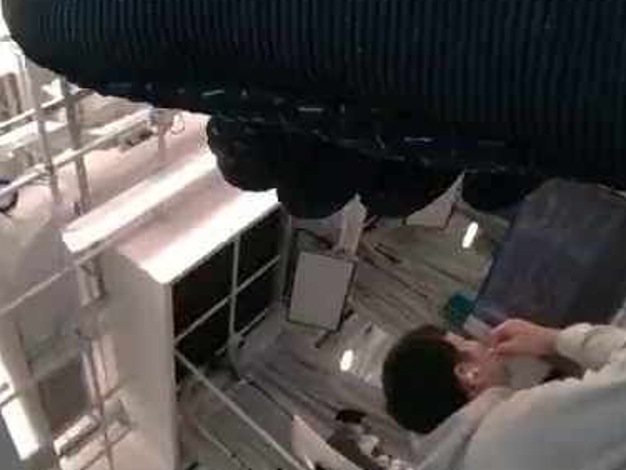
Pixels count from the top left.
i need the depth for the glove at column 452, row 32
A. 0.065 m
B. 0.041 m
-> A
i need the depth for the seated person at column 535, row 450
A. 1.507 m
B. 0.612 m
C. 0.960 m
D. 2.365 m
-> C
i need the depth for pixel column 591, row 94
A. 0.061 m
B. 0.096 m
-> A
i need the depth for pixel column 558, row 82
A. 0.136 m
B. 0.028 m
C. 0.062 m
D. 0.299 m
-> C
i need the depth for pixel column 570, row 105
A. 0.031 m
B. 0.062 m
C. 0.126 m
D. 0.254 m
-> B
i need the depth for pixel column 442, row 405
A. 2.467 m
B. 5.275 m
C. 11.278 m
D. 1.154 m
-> D
